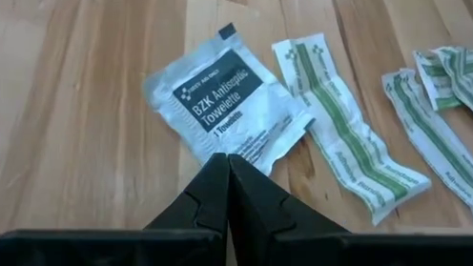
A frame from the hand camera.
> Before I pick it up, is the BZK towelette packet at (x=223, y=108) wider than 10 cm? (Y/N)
N
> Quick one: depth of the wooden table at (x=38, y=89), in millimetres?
Looking through the camera, the wooden table at (x=38, y=89) is about 104 mm away.
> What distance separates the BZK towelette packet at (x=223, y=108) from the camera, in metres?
The BZK towelette packet at (x=223, y=108) has a depth from the camera of 0.12 m.
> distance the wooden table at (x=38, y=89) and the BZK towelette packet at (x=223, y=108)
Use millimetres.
The wooden table at (x=38, y=89) and the BZK towelette packet at (x=223, y=108) are 66 mm apart.
